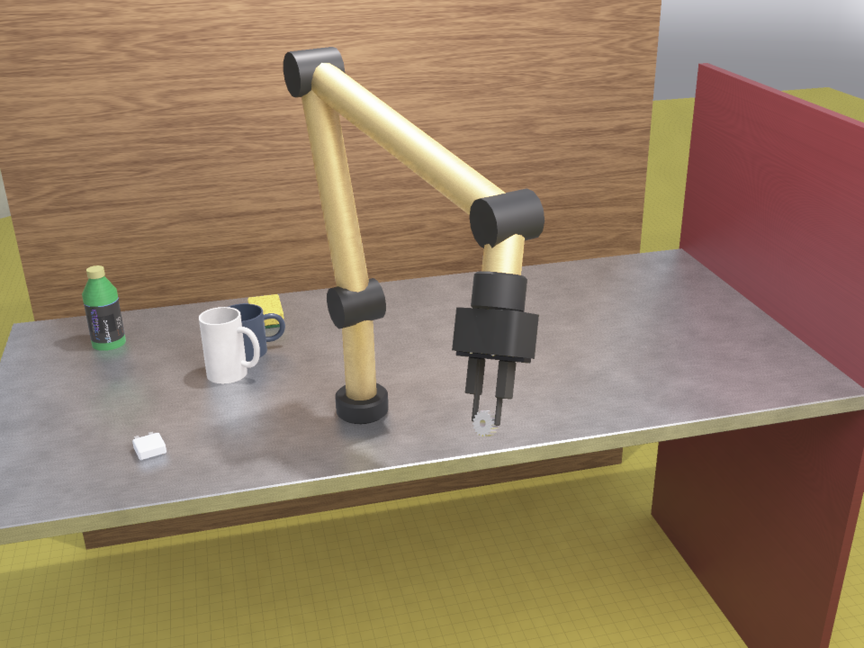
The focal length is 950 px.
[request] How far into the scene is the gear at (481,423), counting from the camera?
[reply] roughly 1.18m
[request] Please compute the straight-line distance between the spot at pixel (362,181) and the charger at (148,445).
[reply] roughly 0.92m
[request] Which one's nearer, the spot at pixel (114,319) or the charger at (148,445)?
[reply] the charger at (148,445)
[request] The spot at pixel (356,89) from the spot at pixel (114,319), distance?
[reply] roughly 0.70m
